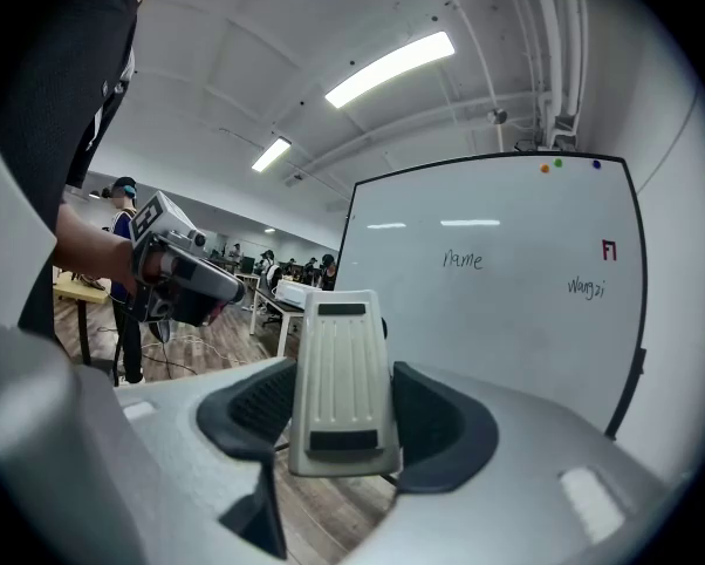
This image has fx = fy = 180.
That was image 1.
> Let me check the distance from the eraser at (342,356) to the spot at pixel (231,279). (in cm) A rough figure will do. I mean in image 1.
15 cm
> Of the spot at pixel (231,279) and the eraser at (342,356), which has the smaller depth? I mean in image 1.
the eraser at (342,356)
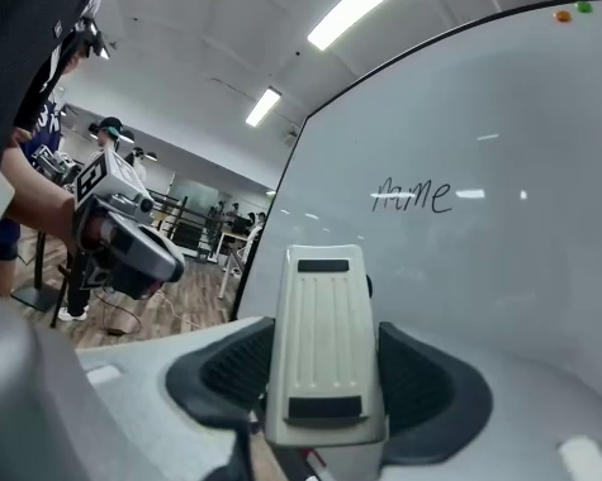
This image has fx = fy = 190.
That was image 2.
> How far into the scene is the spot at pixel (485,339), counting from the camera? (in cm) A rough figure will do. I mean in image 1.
45 cm
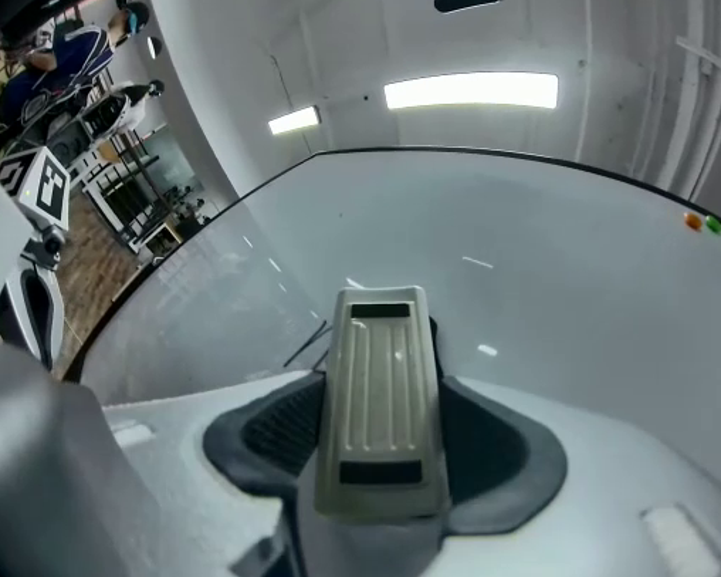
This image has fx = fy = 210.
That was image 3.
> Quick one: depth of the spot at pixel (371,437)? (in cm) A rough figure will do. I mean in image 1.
7 cm
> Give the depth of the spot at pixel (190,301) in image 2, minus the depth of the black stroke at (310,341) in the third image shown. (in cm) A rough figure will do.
217 cm
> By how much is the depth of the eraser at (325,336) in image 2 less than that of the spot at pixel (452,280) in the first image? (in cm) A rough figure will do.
45 cm
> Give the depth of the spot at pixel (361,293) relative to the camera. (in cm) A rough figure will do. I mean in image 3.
11 cm
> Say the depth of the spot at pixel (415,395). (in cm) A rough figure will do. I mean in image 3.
9 cm
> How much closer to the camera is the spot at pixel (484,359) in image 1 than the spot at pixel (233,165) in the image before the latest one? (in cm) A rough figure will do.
392 cm
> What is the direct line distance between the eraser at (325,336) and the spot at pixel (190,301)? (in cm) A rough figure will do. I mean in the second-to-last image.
277 cm
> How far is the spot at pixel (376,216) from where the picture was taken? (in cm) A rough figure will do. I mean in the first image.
80 cm
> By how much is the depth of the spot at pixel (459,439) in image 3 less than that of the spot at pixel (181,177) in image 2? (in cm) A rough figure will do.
466 cm
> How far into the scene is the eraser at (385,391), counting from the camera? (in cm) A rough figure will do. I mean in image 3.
9 cm
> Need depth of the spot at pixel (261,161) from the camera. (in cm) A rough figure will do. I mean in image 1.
264 cm
